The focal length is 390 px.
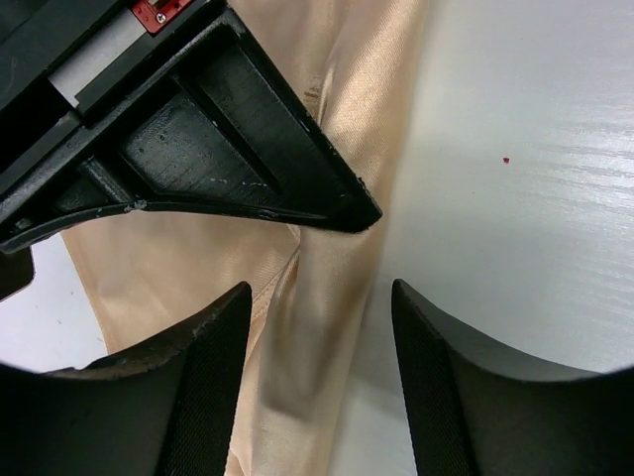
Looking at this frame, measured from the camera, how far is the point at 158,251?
227 mm

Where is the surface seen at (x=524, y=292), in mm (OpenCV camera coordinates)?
(69, 18, 133)

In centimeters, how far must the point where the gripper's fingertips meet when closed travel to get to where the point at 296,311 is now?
1.7

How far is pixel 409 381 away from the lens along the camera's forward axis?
11.8 cm

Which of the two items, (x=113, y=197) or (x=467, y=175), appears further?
(x=467, y=175)

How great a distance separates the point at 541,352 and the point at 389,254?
0.06m

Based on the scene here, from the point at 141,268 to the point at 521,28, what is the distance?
0.23 meters

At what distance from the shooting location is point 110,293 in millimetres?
252

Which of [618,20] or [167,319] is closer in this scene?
[618,20]

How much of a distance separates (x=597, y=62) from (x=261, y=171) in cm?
11.2

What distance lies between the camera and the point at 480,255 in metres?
0.14

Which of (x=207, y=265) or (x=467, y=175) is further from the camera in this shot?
(x=207, y=265)

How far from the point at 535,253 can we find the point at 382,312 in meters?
0.06

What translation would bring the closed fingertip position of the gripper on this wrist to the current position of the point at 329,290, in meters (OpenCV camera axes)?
(0.004, 0.001, 0.003)

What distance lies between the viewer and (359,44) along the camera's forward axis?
145 mm

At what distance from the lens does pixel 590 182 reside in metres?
0.12

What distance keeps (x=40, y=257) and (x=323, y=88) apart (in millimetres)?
273

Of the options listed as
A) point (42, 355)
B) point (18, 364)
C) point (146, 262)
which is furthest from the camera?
point (18, 364)

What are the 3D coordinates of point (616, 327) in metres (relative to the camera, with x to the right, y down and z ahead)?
(0.092, 0.027, 0.120)

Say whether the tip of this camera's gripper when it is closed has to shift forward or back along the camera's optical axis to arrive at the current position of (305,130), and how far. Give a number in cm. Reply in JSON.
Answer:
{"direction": "back", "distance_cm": 2.6}

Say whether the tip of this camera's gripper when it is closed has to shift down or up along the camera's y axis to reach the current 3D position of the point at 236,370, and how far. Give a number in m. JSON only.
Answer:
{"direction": "down", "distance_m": 0.022}

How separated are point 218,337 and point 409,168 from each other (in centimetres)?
9.6

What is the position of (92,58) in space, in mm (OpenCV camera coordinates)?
(-58, -46, 98)

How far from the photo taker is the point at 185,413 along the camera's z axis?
79 millimetres

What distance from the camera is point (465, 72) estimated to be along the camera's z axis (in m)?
0.14

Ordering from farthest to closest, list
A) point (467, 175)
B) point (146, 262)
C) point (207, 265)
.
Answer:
point (146, 262)
point (207, 265)
point (467, 175)

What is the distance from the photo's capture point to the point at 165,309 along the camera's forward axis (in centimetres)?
22.6
